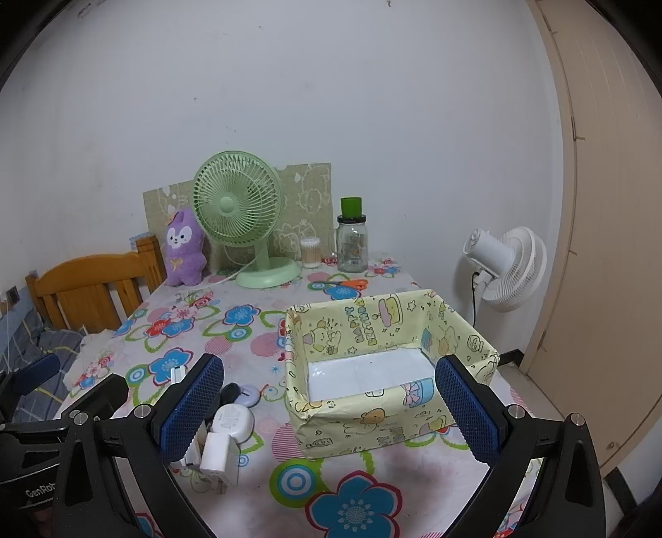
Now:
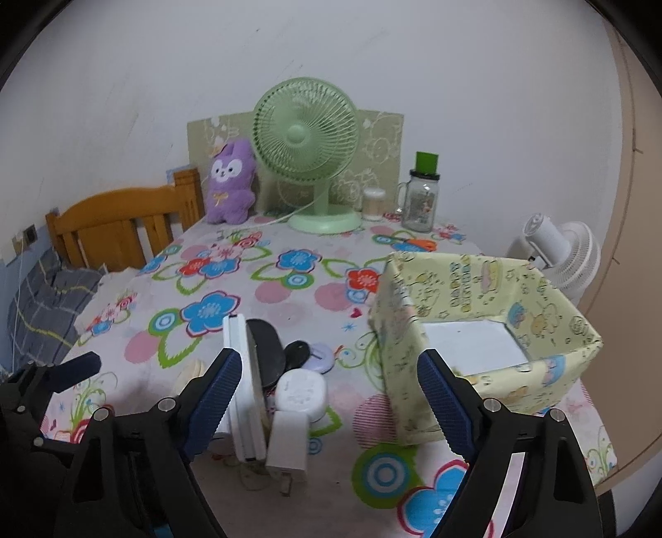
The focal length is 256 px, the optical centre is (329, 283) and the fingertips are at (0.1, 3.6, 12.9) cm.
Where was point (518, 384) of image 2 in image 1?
[370, 407]
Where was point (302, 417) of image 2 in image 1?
[226, 437]
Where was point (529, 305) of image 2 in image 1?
[434, 330]
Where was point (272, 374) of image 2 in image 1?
[211, 409]
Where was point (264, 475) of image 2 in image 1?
[207, 481]
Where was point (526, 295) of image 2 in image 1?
[431, 321]
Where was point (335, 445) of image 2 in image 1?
[258, 460]
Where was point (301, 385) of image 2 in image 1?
[230, 415]
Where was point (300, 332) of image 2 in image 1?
[237, 376]
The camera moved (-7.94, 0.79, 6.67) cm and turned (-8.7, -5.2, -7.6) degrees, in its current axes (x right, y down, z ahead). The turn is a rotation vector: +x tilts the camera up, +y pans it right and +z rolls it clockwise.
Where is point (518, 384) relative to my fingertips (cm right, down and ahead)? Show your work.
In image 1: (370, 407)
Lens distortion: too large to triangulate
Depth by eye ≈ 11.4 cm
Right of the camera ≈ 11.5 cm
Down from the camera ≈ 6.1 cm
From the fingertips = (right, down, depth) − fingertips = (11.5, 6.1, 11.4) − (0.1, 3.6, 12.9) = (11.4, 2.5, -1.5) cm
If I closed now, would that point be between the fingertips? no
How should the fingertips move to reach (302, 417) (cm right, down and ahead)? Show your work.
In image 1: (226, 437)
Lens distortion: too large to triangulate
Depth by eye ≈ 16.3 cm
Right of the camera ≈ -1.9 cm
Down from the camera ≈ 9.5 cm
From the fingertips = (right, down, depth) − fingertips = (-1.9, 9.5, 16.3) − (0.1, 3.6, 12.9) = (-2.0, 5.9, 3.4) cm
If I closed now, would that point be between the fingertips? no
